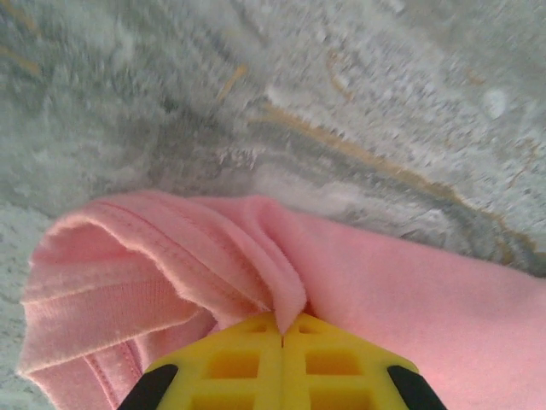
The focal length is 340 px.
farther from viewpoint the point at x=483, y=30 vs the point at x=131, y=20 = point at x=483, y=30
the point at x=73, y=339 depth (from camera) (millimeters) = 87
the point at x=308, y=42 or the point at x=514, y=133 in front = point at x=308, y=42
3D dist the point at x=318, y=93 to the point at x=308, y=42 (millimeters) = 15
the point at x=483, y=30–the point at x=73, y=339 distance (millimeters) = 159
